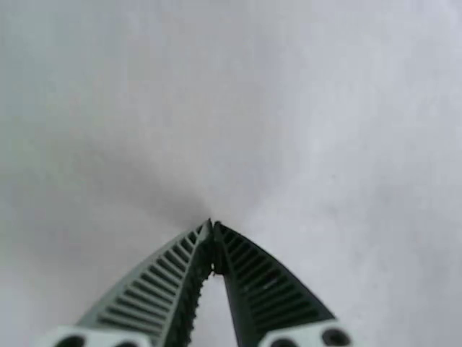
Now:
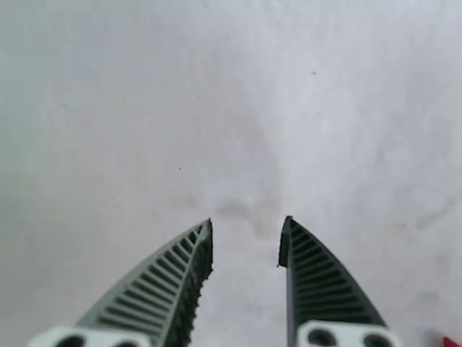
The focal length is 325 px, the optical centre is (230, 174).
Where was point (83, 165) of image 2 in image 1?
[218, 133]
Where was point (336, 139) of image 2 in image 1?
out of view
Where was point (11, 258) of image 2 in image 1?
[109, 212]
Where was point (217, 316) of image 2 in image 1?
hidden
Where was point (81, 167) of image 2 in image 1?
[216, 135]
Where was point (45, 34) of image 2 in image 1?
out of view
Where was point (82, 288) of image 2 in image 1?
hidden
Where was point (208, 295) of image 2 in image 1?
hidden
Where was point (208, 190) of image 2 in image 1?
[341, 194]
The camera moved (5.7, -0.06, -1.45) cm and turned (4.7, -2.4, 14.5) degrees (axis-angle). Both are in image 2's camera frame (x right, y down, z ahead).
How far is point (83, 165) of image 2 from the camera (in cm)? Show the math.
Same point in image 1: (218, 133)
Lens distortion: small
With the camera's turn undone = (218, 133) rotated by (-4.7, 2.4, -14.5) degrees = (225, 162)
Parallax in x = 225 − 83 = 142 px
Pixels from centre = 225 − 230 = -5 px
Depth = (focal length × move right − pixels from centre × move ahead) ÷ parallax = (325 × 5.7 − (-5) × (-1.45)) ÷ 142 = (1852.5 − 7.25) ÷ 142 = 1845.25 ÷ 142 = 13.0 cm
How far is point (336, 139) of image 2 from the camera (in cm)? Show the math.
Same point in image 1: out of view, so can't triangulate
Estimated depth ≈ 13.2 cm
